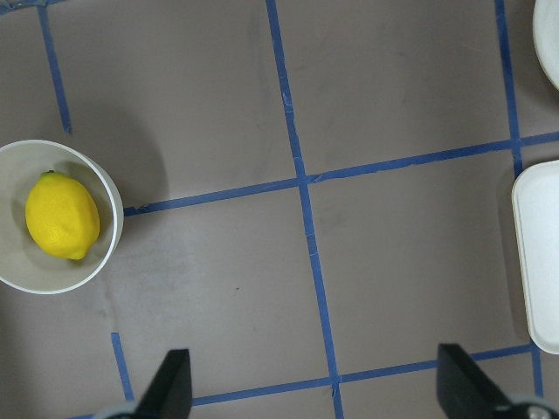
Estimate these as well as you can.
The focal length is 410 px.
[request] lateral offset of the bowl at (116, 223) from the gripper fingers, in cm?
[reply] 17.1 centimetres left
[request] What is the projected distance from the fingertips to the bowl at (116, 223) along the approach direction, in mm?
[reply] 233 millimetres
